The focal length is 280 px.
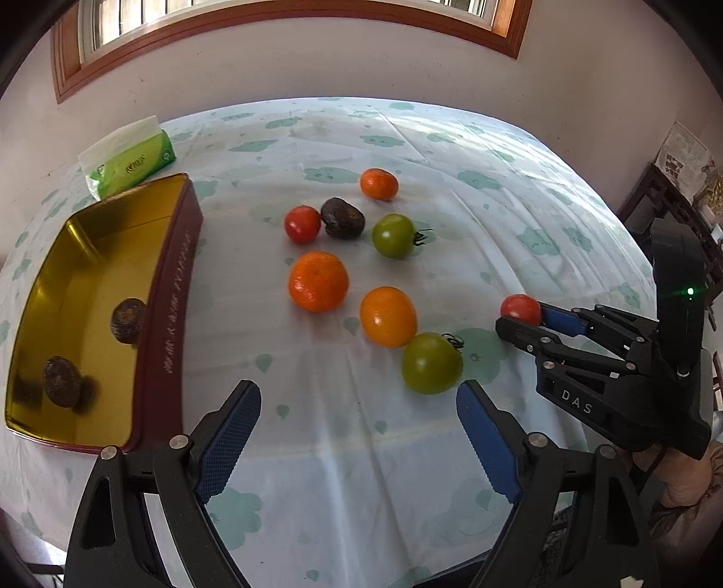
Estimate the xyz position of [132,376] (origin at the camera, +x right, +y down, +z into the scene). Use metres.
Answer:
(-0.164, 0.049, 0.146)

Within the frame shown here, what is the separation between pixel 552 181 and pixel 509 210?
24.0 centimetres

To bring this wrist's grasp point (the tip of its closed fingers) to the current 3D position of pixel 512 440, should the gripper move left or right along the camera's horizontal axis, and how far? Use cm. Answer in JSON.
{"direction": "right", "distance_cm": 4.6}

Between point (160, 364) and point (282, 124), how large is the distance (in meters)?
0.419

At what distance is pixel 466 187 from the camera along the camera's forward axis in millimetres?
307

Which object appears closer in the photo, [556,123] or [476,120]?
[476,120]

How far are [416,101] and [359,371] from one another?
0.890m

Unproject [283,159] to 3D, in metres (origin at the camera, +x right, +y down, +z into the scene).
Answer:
(-0.095, -0.185, 0.305)

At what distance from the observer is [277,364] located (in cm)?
16.8

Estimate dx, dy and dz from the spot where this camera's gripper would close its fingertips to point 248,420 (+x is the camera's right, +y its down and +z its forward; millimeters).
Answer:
(-42, 8, -36)

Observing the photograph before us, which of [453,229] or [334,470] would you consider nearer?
[334,470]

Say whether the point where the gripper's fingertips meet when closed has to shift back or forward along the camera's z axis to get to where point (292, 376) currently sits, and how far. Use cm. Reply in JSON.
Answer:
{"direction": "forward", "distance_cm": 3.5}

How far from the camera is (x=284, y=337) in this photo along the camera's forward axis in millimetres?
179

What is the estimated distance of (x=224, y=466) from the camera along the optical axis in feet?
0.232

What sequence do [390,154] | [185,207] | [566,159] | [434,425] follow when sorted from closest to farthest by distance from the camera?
[434,425], [185,207], [390,154], [566,159]

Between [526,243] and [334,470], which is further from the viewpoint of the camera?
[526,243]

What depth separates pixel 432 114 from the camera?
48.5cm

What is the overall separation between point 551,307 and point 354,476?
188mm

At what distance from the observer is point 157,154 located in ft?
0.886

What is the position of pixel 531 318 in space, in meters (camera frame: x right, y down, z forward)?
(0.127, 0.008, 0.179)

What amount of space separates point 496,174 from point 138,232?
478 mm

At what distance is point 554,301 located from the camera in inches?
8.80

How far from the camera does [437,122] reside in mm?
454

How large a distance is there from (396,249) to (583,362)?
15.4 centimetres

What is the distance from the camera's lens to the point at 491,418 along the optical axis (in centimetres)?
8.0

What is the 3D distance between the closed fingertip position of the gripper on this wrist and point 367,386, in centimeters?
3.9

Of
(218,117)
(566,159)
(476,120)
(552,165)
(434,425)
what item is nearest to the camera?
(434,425)
